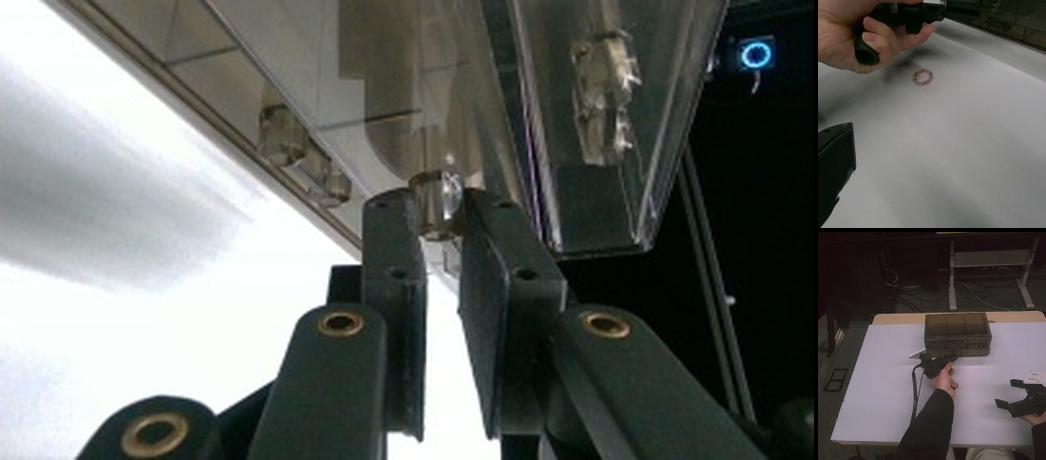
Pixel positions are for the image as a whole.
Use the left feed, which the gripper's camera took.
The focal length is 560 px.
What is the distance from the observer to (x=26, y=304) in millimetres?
84

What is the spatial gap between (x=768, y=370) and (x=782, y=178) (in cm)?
39.5

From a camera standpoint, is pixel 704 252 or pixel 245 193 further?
pixel 704 252

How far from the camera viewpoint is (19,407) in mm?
81

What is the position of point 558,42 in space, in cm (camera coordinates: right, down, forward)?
(2.3, -2.9, 8.4)

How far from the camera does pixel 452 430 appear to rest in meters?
0.317

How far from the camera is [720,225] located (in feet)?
3.766

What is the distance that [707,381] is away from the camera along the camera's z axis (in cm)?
105.3

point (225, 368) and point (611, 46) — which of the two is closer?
point (611, 46)

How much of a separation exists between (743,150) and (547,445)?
1.328m

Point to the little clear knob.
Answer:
(434, 204)

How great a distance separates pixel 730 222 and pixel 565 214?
1141 mm

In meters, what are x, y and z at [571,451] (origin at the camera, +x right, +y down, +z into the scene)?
(0.020, 0.027, 0.071)

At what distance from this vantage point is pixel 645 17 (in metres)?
0.079

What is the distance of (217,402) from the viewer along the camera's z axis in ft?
0.416

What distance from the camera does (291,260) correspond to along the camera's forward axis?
16.6 cm

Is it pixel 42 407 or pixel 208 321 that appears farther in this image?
pixel 208 321

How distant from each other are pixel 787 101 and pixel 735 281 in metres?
0.427
